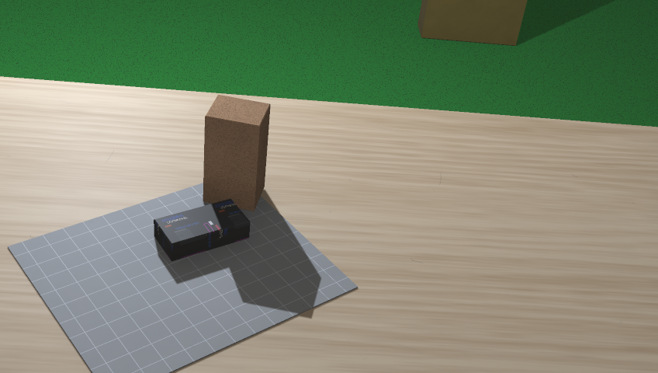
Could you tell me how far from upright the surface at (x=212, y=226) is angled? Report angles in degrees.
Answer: 89°
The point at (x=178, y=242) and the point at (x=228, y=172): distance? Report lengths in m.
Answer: 0.103 meters
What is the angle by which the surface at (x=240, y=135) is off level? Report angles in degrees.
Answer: 90°
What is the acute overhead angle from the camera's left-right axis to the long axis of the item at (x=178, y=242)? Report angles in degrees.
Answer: 32°
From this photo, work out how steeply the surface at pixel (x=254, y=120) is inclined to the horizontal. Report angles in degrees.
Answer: 0°
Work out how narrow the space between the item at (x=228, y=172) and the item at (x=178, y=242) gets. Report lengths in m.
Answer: 0.013 meters
